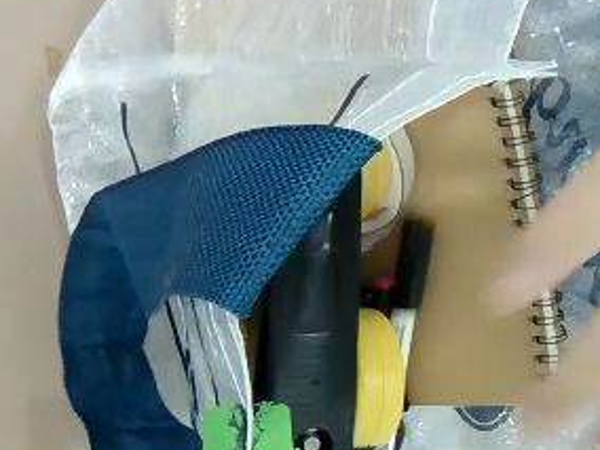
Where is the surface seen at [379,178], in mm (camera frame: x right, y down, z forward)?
(24, -15, 234)

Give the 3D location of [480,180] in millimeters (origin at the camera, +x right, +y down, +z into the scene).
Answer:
(55, -14, 229)

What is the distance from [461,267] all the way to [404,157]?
40 mm

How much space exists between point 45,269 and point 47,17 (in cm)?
11.2

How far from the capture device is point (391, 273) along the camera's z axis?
0.799 feet

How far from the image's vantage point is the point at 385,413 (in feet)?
0.75

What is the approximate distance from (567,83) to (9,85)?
0.23 meters

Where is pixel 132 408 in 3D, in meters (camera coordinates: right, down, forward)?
(-0.051, 0.055, 0.222)

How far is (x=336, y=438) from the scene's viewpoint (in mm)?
217

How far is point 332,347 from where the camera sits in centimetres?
21.2

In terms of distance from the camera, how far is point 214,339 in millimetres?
143

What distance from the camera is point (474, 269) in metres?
0.24

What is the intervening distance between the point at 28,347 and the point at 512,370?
0.20 meters

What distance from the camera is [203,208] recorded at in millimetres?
150

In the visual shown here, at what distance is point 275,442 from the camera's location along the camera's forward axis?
133mm

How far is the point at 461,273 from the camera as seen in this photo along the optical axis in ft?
0.79
